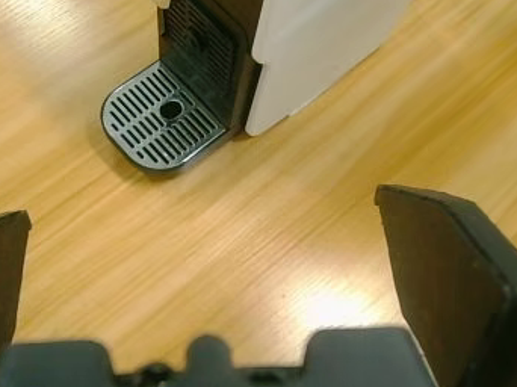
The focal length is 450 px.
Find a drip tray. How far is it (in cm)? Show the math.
Pixel: (153, 117)
Edge pixels: (121, 86), (193, 157)
Size in pixels = sqrt((193 - 121)^2 + (157 - 86)^2) = 101 px
True size: about 8.3 cm
Depth = focal length * true size / size in pixels = 450 * 8.3 / 101 = 37.0 cm
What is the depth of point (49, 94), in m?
0.379
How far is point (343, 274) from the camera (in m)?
0.350
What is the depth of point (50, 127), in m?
0.370
